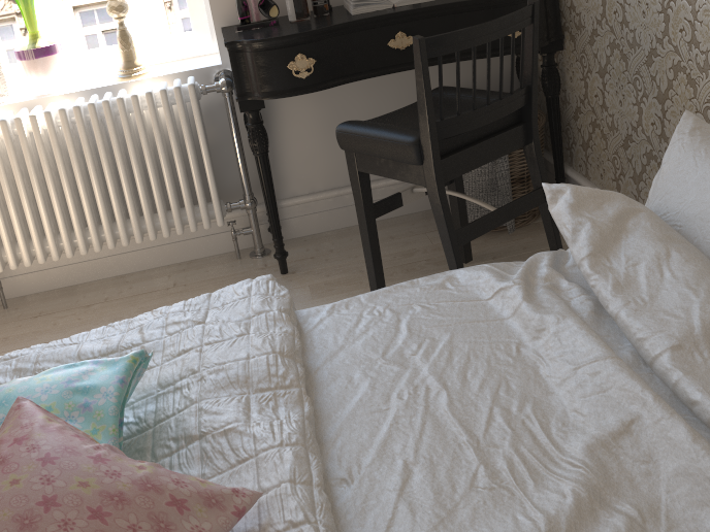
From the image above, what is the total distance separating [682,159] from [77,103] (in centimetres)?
202

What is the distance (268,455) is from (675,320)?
632 millimetres

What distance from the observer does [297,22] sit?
9.57 ft

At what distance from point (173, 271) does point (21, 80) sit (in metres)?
0.90

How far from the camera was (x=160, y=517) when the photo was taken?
1068 mm

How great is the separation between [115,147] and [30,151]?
0.90ft

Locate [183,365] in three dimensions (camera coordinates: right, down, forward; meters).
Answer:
(-0.28, 0.16, 1.53)

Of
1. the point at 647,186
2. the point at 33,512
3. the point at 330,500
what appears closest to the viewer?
the point at 33,512

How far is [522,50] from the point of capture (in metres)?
2.41

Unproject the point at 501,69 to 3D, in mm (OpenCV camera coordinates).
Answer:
(386, -517, 2360)

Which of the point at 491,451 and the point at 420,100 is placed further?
the point at 420,100

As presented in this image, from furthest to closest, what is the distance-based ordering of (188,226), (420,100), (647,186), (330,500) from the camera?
(188,226) > (647,186) > (420,100) > (330,500)

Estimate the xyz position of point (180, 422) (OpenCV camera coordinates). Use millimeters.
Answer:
(-260, 230, 1398)

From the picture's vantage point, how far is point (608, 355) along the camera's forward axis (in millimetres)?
1366

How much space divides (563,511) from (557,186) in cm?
77

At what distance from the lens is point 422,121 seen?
2.28 metres

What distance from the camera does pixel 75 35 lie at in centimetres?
325

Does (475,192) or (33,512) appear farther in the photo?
(475,192)

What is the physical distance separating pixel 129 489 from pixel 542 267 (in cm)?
93

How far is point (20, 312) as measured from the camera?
319 cm

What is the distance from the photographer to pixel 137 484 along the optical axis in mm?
1087

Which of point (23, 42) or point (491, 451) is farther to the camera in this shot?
point (23, 42)

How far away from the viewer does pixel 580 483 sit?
1.18m
